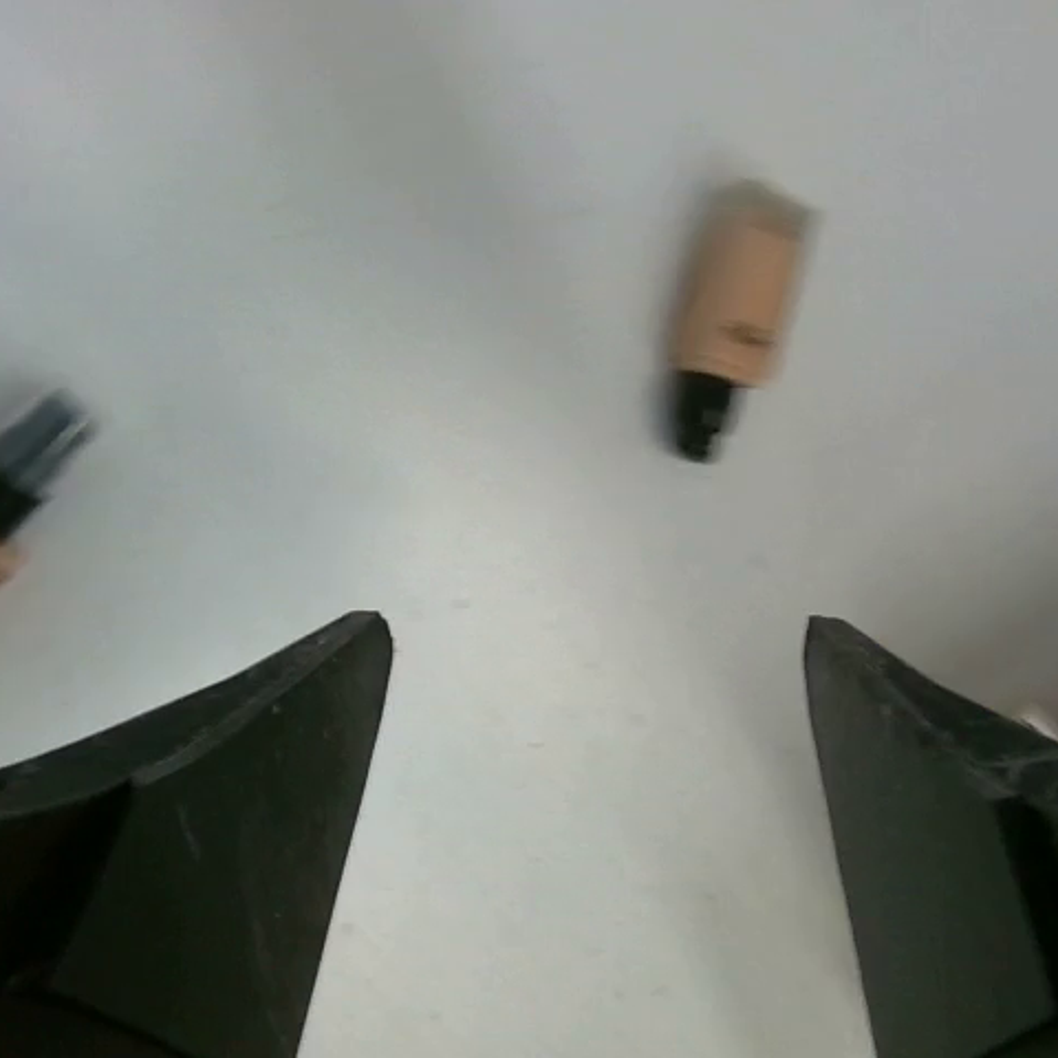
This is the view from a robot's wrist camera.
how wide would u say the tan bottle is
Report lengths in inches. -> 1.5 inches
How far is the tan bottle from me, looking through this camera? Report lengths in inches. -> 12.4 inches
how big is the tan bottle lengthwise
Report lengths in inches. -> 4.5 inches
